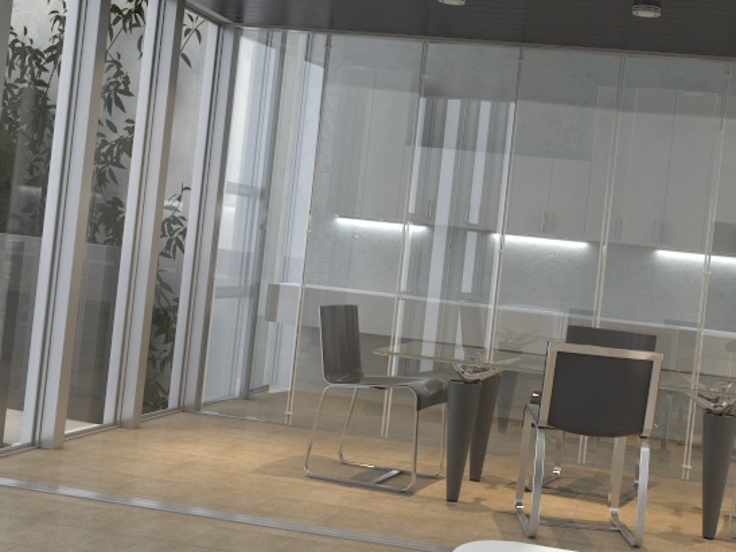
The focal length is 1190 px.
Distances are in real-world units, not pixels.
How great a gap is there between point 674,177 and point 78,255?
144 inches

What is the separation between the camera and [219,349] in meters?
8.37

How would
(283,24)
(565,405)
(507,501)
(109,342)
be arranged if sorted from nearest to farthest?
(565,405)
(507,501)
(109,342)
(283,24)

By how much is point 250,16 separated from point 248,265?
5.52 ft

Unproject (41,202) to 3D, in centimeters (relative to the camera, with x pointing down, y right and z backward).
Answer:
(-39, -171, -645)

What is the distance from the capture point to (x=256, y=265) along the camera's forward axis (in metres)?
8.28

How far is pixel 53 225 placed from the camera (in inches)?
259

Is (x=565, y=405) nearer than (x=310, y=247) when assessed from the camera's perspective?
Yes

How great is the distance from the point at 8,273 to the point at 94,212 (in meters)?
0.88

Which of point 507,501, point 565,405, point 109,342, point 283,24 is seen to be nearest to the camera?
point 565,405

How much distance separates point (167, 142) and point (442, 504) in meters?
2.93

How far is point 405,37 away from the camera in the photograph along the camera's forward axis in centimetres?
798

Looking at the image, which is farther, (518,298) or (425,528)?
(518,298)

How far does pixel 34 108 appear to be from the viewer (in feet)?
20.6

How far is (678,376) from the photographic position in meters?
6.41

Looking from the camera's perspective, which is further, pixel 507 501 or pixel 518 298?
pixel 518 298

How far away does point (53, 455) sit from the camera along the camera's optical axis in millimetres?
6473

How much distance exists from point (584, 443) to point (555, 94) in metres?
2.28

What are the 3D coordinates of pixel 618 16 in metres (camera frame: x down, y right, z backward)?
(-1.45, 1.40, -6.56)

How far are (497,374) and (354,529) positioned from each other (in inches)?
65.1

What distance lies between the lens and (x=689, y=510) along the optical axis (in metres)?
6.50

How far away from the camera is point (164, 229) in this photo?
25.9 ft

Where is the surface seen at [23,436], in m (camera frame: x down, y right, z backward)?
(0.85, -1.82, -6.56)
